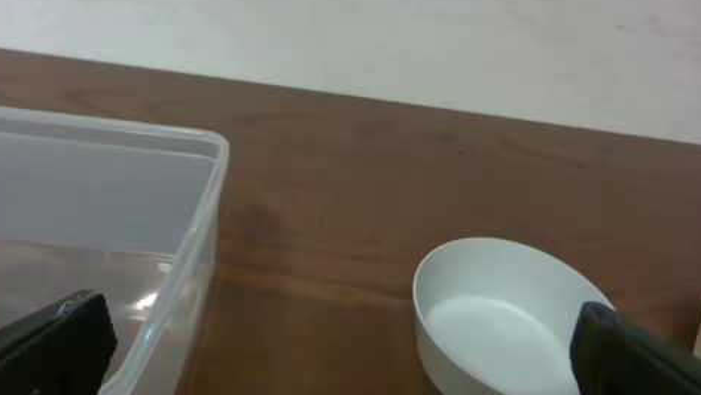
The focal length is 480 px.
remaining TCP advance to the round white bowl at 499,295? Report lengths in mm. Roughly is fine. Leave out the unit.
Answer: 191
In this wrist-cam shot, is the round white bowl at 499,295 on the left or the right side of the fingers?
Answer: right
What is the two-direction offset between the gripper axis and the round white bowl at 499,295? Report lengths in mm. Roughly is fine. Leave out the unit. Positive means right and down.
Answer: 112, 151
